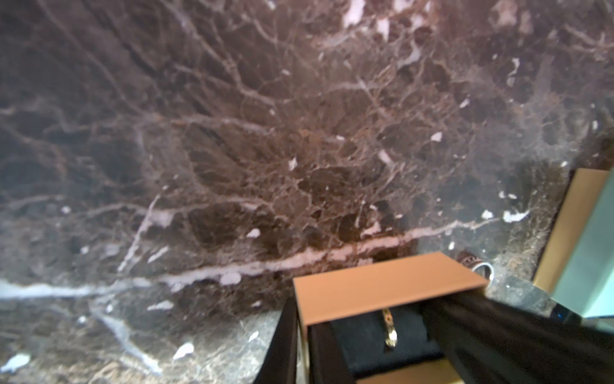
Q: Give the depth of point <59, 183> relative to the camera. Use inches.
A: Somewhere near 2.7 inches.
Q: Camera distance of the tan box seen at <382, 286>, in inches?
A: It's 3.4 inches away.
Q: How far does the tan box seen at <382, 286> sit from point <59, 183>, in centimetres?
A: ~11.9 centimetres
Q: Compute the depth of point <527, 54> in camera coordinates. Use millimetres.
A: The camera is 107 millimetres from point <527, 54>.
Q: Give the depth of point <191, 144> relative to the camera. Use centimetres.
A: Estimated at 7.7 centimetres.
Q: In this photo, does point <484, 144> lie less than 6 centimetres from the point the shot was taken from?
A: No
